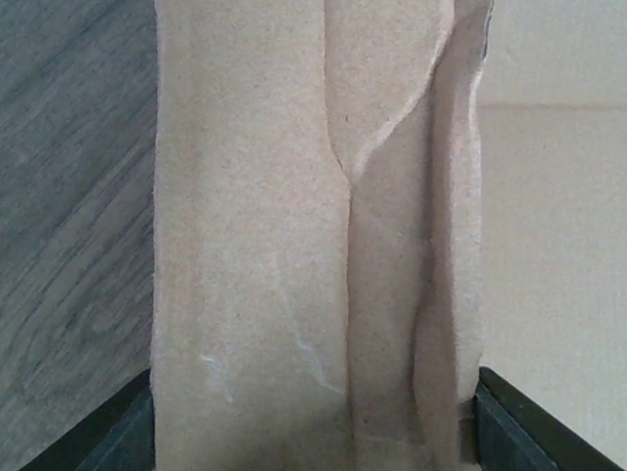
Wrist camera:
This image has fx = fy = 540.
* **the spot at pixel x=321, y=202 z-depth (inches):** 3.5
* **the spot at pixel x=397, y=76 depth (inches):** 3.4
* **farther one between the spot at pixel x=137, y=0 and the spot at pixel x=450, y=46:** spot at pixel x=137, y=0
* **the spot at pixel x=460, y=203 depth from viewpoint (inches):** 3.2
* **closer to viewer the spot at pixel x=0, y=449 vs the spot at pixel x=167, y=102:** spot at pixel x=167, y=102
